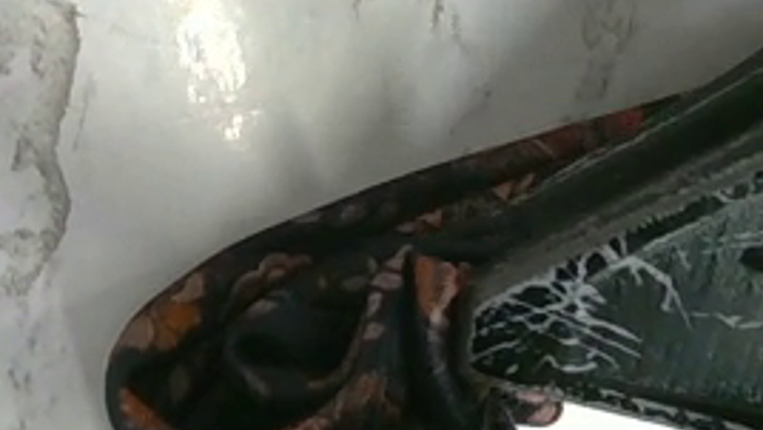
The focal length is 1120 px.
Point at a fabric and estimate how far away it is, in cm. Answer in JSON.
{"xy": [263, 383], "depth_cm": 12.6}
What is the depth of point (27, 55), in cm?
11.0
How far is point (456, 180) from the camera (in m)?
0.149
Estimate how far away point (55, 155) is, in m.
0.117
